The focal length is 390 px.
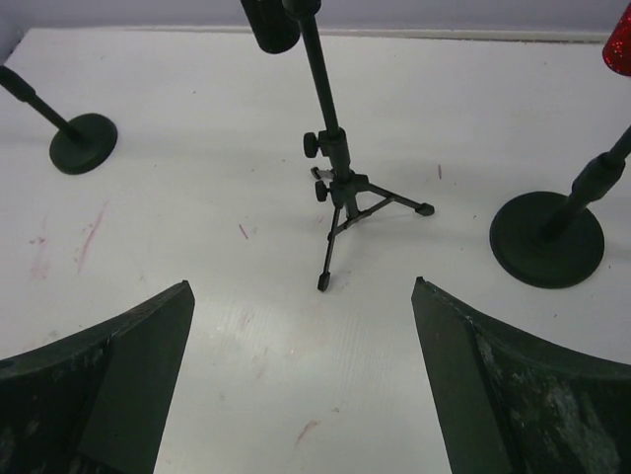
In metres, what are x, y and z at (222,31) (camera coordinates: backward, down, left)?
(-0.662, -0.358, 0.165)

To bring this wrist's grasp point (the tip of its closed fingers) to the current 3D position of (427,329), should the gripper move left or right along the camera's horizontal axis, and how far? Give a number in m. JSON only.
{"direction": "right", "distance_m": 0.043}

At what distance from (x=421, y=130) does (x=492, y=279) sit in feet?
0.696

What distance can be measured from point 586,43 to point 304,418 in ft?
1.933

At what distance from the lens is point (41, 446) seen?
68mm

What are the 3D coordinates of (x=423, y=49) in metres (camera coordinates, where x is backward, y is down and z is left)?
(-0.558, -0.274, -0.153)

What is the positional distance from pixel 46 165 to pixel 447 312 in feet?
2.298

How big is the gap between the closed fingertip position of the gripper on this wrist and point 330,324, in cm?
28.7

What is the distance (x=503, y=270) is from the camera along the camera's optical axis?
0.413m

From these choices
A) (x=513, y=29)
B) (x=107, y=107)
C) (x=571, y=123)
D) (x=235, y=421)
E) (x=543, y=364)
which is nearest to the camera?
(x=543, y=364)

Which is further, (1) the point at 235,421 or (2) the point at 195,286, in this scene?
(2) the point at 195,286

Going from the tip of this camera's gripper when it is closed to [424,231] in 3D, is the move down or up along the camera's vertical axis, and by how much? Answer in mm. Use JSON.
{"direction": "up", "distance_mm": 28}

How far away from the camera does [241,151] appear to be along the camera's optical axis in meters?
0.547

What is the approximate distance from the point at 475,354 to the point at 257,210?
1.416 feet

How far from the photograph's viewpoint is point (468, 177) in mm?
464

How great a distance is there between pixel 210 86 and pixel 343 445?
1.770ft

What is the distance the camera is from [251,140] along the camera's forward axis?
551 millimetres

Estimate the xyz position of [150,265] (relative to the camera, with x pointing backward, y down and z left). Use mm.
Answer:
(-501, 34, 218)

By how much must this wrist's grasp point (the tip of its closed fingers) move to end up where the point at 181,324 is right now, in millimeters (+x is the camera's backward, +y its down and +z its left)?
(13, 10, 42)

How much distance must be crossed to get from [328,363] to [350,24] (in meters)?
0.510

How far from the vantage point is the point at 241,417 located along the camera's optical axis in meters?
0.405

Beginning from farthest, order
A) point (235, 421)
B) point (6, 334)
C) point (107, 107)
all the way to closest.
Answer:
point (107, 107)
point (6, 334)
point (235, 421)

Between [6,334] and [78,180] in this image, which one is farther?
[78,180]

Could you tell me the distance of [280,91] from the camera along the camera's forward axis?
578 millimetres

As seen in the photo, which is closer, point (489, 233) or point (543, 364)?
point (543, 364)

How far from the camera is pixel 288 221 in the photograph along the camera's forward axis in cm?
48.7

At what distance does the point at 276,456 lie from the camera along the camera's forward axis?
0.383m
